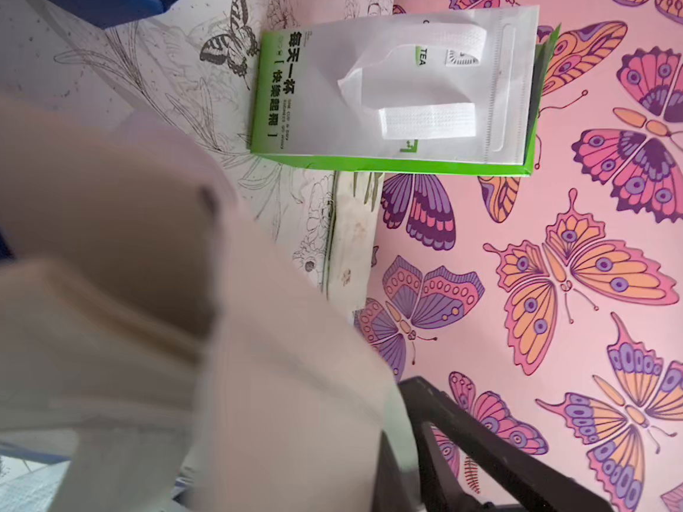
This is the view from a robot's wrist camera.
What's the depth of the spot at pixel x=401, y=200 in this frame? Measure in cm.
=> About 71.1 centimeters from the camera.
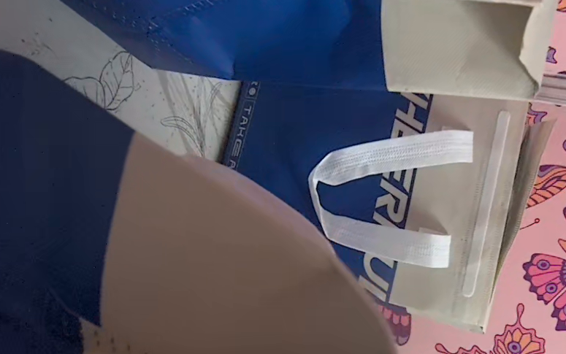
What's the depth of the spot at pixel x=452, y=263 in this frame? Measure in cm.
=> About 38.9 centimeters from the camera.
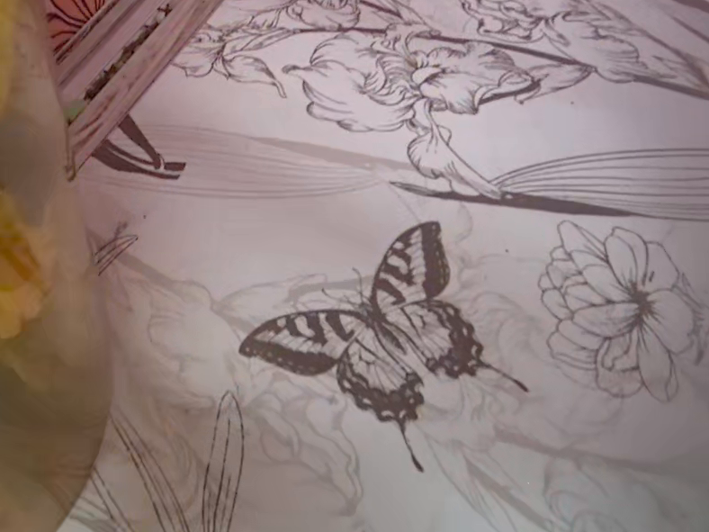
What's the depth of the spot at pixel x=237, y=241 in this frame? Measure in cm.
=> About 24.1 centimeters from the camera.
